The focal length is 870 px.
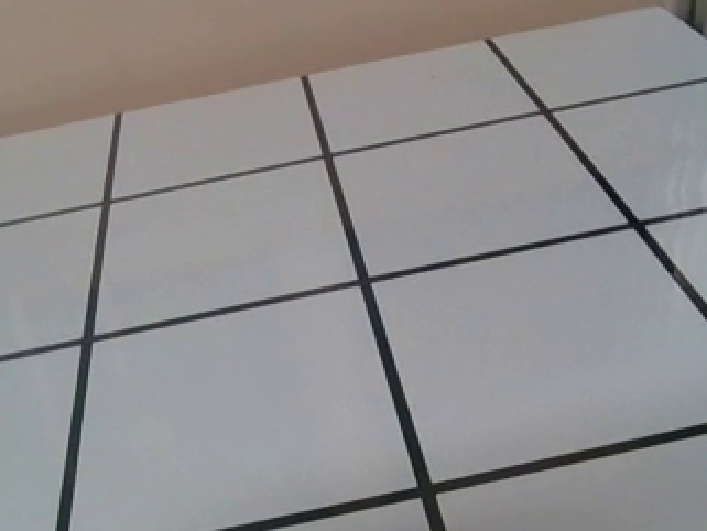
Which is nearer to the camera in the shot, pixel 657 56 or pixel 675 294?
pixel 675 294

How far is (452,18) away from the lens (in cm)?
49.3

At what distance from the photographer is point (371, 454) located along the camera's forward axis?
0.240m

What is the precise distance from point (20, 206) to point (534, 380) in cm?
25.6

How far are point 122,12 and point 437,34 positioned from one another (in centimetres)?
16.9

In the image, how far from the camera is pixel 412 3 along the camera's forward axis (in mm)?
485

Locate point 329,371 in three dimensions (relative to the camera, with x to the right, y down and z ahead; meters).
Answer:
(-0.008, 0.034, 0.272)

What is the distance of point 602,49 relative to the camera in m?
0.446

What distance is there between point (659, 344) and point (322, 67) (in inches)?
11.37

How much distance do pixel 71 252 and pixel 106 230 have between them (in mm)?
19

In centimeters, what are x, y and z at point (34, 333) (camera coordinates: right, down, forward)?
(-11.5, 2.5, 31.2)

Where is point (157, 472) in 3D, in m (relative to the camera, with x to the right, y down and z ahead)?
(-0.057, 0.060, 0.246)

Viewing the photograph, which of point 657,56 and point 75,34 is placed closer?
point 657,56

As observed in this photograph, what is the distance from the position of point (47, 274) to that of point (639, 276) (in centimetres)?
22.4

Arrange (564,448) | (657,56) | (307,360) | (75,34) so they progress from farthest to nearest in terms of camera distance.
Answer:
(75,34) → (657,56) → (307,360) → (564,448)

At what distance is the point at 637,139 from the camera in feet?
1.203

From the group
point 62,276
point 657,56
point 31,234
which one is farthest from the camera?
point 657,56

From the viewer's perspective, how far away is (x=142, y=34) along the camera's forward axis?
468 millimetres

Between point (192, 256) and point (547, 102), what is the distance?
0.179 m

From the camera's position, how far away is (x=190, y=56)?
47.7cm

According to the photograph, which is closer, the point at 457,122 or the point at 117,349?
the point at 117,349

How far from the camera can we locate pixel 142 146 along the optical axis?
0.430m

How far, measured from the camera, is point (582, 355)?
26.1 cm
